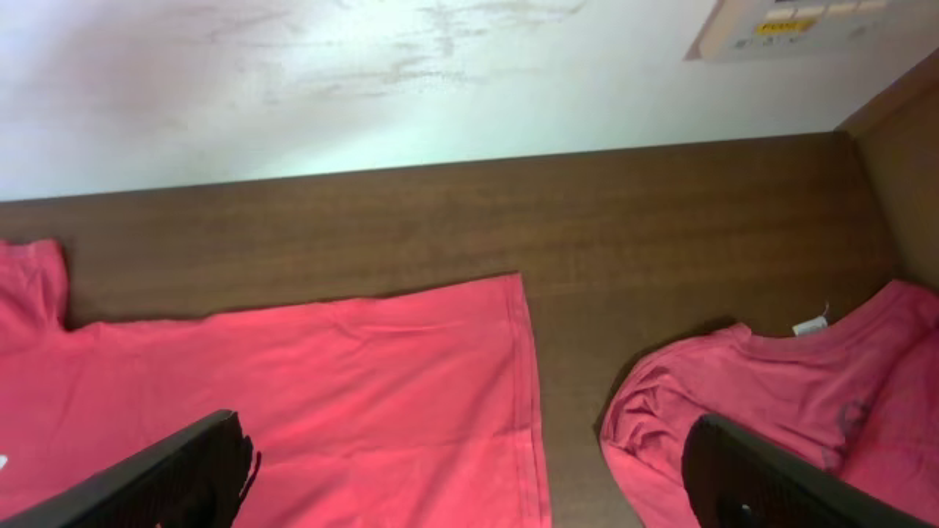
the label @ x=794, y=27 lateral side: Right
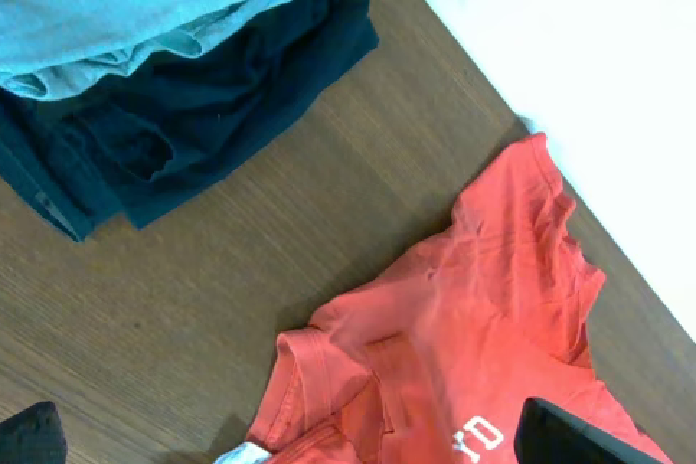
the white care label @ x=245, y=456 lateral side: Left
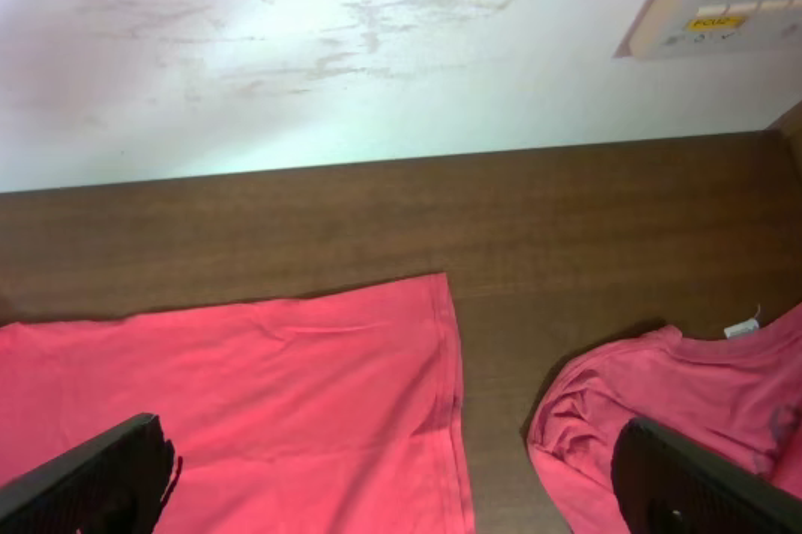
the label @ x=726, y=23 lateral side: Right
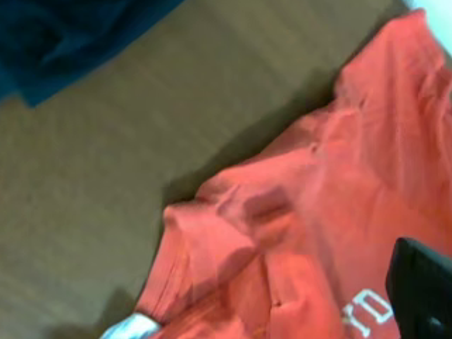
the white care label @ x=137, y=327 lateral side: Left
